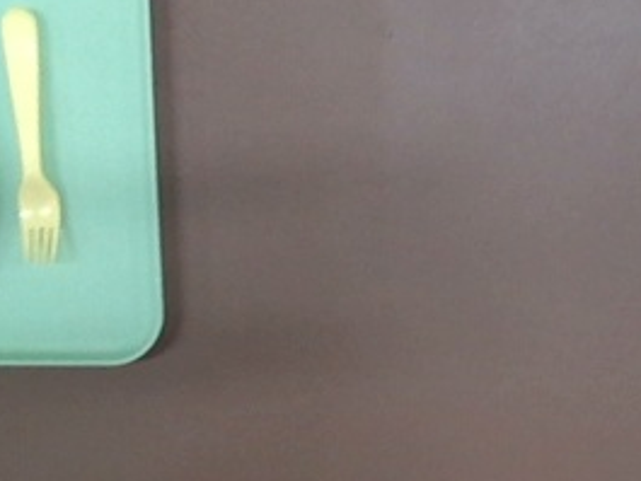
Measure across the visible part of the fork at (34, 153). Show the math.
Physical span ≈ 16.0 cm
Edges: (20, 7), (45, 262)
Span in pixels = √((45 − 20)² + (262 − 7)²) = 256 px
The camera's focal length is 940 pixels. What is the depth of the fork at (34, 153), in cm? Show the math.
Depth = focal length × physical span / span in pixels = 940 × 16.0 / 256 = 58.8 cm
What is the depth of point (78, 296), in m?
0.61
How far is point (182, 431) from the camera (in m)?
0.63
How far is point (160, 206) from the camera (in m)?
0.60
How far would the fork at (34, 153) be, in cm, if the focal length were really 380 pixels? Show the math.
Depth = focal length × physical span / span in pixels = 380 × 16.0 / 256 = 23.8 cm
